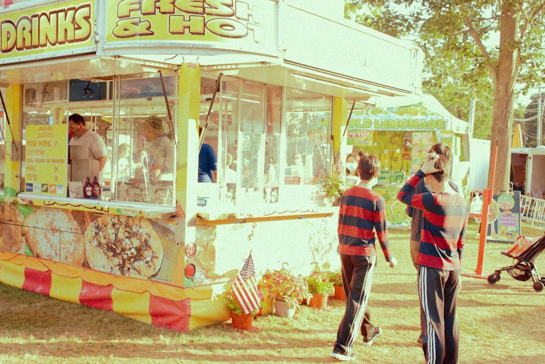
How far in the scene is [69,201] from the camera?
6993 mm

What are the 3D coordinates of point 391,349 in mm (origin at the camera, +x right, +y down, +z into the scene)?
(1188, 1673, 5910)

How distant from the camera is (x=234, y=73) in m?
6.34

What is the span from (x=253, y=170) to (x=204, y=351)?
2.26m

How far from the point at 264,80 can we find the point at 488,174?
611 inches

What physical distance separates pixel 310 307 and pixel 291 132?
7.21ft

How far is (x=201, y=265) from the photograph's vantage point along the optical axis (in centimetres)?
617

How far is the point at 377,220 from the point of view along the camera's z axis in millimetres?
5402

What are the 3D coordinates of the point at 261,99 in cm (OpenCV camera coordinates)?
(-13, -98, 707)

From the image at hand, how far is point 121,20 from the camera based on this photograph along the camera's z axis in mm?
5266

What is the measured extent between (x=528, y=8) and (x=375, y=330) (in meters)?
12.2

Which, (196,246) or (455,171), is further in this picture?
(455,171)

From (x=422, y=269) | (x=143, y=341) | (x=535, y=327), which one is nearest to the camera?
(x=422, y=269)

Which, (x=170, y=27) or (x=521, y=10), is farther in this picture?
(x=521, y=10)

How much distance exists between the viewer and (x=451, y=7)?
1521cm

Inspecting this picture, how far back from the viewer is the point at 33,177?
757cm

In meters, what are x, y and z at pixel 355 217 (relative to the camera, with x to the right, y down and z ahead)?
(0.75, 0.33, 5.42)

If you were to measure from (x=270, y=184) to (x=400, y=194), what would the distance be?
2511 millimetres

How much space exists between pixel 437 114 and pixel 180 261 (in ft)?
40.1

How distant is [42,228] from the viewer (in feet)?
24.6

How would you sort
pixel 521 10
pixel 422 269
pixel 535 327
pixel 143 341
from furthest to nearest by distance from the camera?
pixel 521 10
pixel 535 327
pixel 143 341
pixel 422 269

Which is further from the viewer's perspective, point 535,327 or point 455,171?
point 455,171

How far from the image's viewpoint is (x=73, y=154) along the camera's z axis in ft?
23.9
